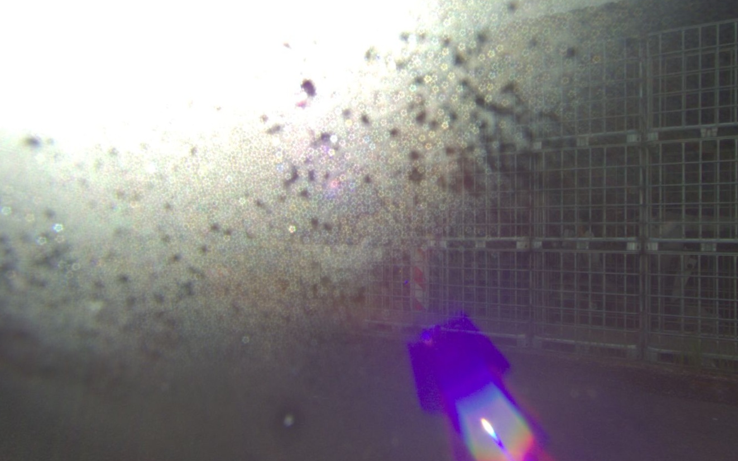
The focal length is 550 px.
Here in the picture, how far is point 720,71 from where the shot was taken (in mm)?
6357

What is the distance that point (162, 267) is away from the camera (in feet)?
38.0

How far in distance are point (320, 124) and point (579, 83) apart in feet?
40.8

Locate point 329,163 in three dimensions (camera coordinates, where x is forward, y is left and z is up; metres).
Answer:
(23.93, 1.75, 2.82)

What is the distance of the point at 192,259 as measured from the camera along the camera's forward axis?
11.4m

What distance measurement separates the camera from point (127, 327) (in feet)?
27.6

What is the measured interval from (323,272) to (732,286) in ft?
20.1

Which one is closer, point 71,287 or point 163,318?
point 163,318

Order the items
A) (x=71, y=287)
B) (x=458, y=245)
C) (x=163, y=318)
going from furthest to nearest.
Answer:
(x=71, y=287) → (x=163, y=318) → (x=458, y=245)

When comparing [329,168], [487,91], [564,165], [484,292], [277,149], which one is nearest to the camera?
[564,165]

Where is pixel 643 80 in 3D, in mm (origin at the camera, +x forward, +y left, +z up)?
(6784, -3411, 1796)

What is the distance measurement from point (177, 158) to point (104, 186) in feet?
32.8

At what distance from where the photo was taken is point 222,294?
12.3 metres

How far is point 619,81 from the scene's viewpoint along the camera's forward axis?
237 inches

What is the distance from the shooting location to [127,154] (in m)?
24.6

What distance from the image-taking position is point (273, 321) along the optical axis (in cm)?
847

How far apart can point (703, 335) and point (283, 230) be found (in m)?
9.46

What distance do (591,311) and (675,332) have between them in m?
1.63

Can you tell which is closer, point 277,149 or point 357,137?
point 357,137

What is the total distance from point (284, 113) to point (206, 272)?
759 centimetres

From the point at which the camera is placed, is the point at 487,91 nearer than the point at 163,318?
Yes

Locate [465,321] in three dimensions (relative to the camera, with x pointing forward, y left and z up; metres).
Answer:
(7.77, -1.37, -1.23)

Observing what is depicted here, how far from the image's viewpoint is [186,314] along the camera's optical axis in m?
9.47
